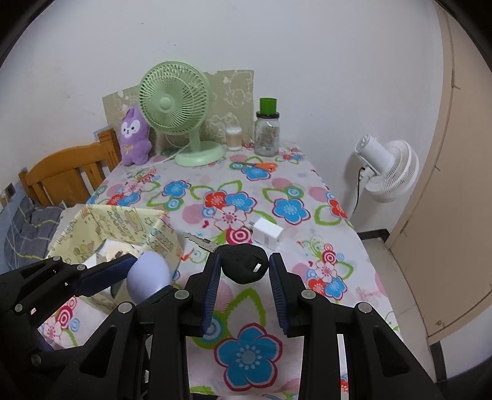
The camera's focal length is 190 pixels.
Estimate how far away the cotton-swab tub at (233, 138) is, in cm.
65.4
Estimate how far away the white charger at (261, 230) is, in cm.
29.6
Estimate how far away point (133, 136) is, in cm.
53.8
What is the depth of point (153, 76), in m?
0.35
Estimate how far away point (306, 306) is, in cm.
7.2
